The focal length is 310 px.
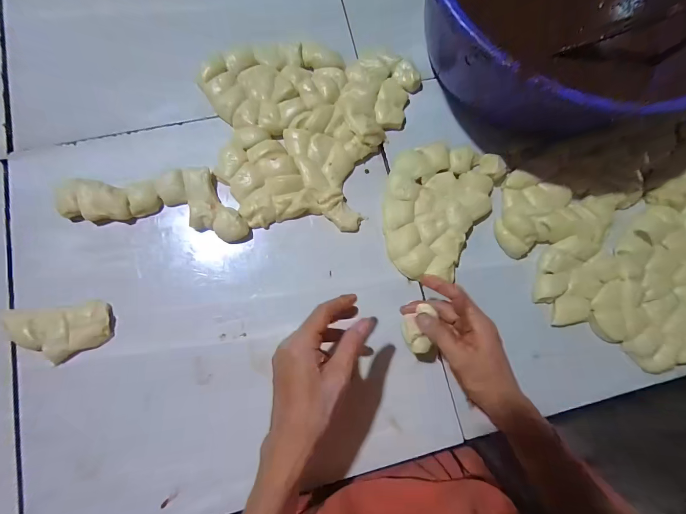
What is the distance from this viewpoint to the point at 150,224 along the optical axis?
40.1 centimetres

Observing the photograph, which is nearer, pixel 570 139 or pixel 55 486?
pixel 55 486

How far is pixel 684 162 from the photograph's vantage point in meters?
0.444

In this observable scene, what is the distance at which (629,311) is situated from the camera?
1.302ft

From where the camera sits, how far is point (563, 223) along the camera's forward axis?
41.3 centimetres

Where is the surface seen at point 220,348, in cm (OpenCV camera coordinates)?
(-18.4, 13.7, 46.1)

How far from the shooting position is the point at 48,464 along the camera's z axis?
34.6cm

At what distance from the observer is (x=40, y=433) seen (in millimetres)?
350

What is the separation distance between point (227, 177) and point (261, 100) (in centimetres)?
11.9

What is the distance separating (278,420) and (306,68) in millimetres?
452

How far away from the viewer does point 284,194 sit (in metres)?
0.406

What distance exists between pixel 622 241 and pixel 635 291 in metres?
0.073

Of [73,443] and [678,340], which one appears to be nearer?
[73,443]

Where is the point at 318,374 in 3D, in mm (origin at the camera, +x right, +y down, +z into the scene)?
(-21, 102, 266)

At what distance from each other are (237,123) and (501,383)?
45.0 cm

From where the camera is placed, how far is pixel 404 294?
0.506m

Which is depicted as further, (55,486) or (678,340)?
(678,340)

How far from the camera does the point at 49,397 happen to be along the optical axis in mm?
359

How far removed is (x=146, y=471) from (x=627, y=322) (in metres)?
0.645

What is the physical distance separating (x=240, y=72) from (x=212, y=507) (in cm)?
60.3

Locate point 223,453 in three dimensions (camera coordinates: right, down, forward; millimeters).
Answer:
(-175, 288, 447)
